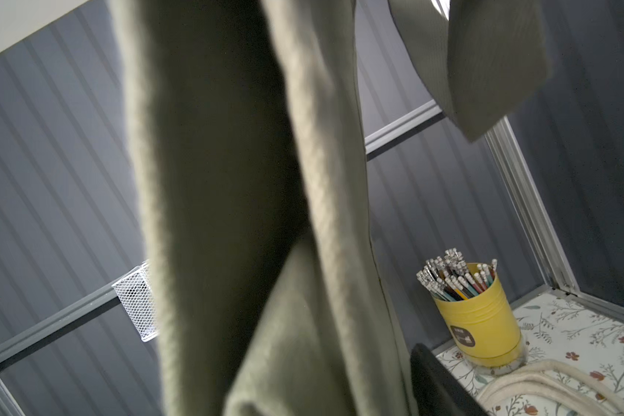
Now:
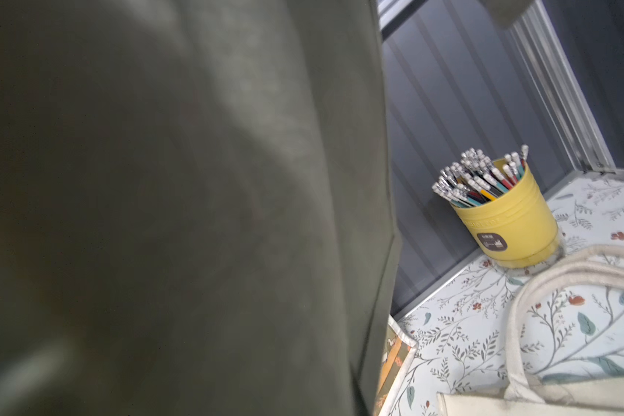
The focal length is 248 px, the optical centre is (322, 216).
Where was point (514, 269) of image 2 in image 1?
[481, 367]
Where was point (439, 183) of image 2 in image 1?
[423, 272]
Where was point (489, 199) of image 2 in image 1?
[461, 298]
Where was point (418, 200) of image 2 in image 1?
[405, 282]
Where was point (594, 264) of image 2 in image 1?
[548, 378]
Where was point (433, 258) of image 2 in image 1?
[414, 338]
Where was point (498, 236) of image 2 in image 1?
[468, 332]
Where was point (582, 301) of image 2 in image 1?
[535, 412]
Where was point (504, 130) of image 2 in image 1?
[484, 236]
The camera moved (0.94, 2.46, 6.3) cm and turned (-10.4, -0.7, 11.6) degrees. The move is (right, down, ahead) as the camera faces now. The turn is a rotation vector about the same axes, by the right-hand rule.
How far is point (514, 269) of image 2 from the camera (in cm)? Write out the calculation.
Match in image 1: (481, 367)
Lens distortion: small, but non-square pixels can throw off triangulation
Depth by eye ≈ 40.2 cm
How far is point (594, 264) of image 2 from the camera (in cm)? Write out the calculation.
Match in image 1: (548, 378)
Lens distortion: small, but non-square pixels can throw off triangulation
Depth by eye ≈ 33.5 cm
